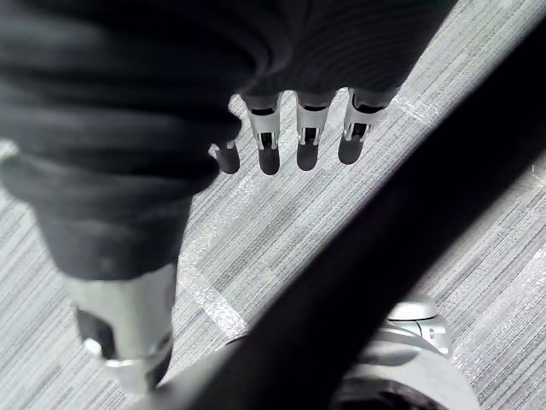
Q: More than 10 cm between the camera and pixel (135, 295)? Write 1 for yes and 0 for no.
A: 0
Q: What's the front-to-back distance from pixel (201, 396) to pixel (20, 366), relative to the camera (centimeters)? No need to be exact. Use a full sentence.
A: Relative to the camera, pixel (20, 366) is deeper than pixel (201, 396) by 50 cm.
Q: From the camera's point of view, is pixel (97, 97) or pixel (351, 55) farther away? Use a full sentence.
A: From the camera's viewpoint, the farther of pixel (351, 55) and pixel (97, 97) is pixel (351, 55).
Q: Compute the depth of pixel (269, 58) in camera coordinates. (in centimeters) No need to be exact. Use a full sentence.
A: Pixel (269, 58) is at a depth of 6 cm.
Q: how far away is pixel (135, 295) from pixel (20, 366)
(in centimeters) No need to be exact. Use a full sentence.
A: The estimated distance from pixel (135, 295) to pixel (20, 366) is 94 cm.
